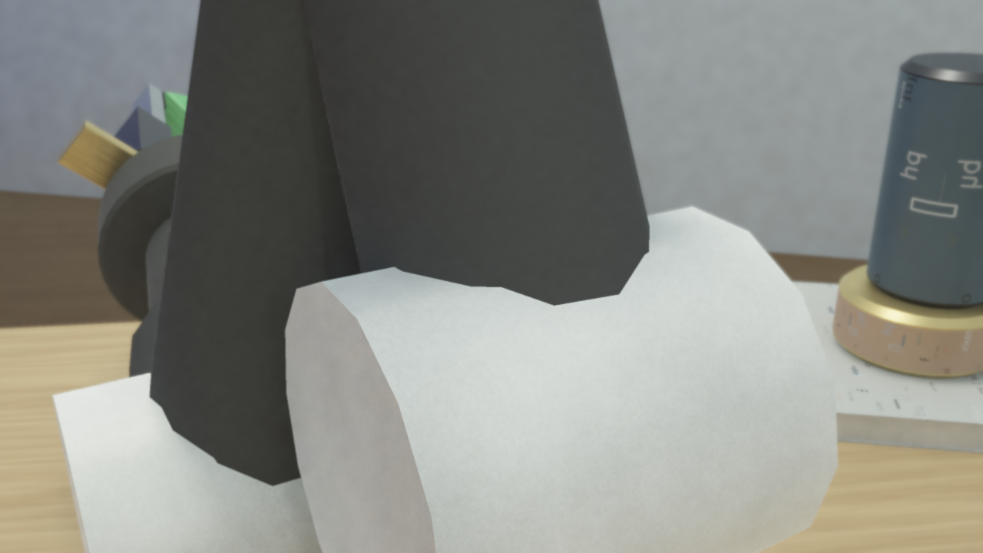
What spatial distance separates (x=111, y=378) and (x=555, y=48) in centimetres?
43.0

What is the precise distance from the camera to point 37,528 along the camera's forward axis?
0.411 metres

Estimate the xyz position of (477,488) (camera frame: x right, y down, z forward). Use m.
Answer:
(-0.002, 0.035, 0.154)

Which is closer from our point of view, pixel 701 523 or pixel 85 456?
pixel 701 523

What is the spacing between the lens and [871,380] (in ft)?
1.622

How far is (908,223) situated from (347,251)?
0.360 m

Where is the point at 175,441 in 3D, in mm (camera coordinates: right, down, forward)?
(-79, 41, 236)

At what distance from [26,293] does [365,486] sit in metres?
2.404

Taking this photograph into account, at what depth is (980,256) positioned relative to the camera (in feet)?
1.564

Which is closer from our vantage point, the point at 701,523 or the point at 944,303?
the point at 701,523

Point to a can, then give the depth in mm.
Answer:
(906, 332), 487 mm

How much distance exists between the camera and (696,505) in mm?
177

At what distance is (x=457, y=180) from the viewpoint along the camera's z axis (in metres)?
0.177

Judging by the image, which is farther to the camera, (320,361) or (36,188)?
(36,188)

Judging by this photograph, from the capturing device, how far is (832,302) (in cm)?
58.5

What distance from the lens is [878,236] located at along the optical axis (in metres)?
0.506

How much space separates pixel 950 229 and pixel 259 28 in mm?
389

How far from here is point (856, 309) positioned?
1.661 feet
